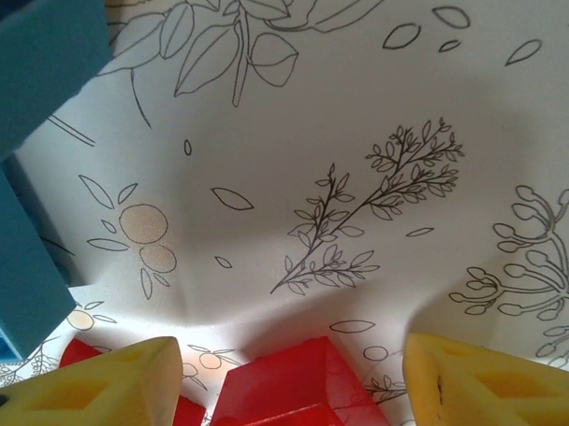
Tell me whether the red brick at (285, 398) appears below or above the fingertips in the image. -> Below.
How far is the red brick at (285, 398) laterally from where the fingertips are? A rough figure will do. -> 2 mm to the left.
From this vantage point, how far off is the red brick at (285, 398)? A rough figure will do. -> 82 mm.
